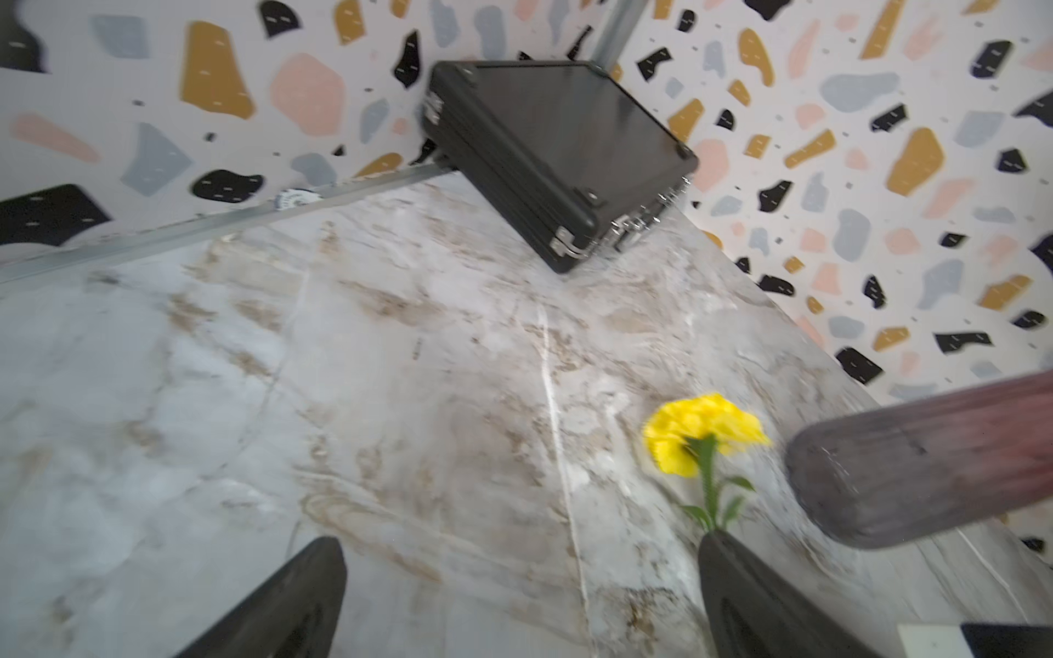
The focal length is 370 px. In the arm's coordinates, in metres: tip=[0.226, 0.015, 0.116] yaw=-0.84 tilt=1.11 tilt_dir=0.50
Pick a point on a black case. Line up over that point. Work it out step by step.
Black case: pixel (550, 138)
Spot straight below the gripper: (424, 579)
Gap right in the image ≈ 0.054 m
Gap up in the image ≈ 0.313 m
Image right, in the arm's axes = (cos(yaw), sin(yaw)) = (cos(-0.84), sin(-0.84)) = (0.667, -0.745)
Image up, in the arm's axes = (-sin(yaw), cos(yaw)) = (0.745, 0.667)
Move = gap right × image right + gap up × image up = 0.054 × (0.667, -0.745) + 0.313 × (0.745, 0.667) = (0.269, 0.169) m
Target = tip + move = (0.226, 0.015) + (0.269, 0.169) = (0.495, 0.184) m
Length of the move = √(0.269² + 0.169²) = 0.318 m
Lined up before moving (within 0.02 m)? 0.318 ≥ 0.02, so no
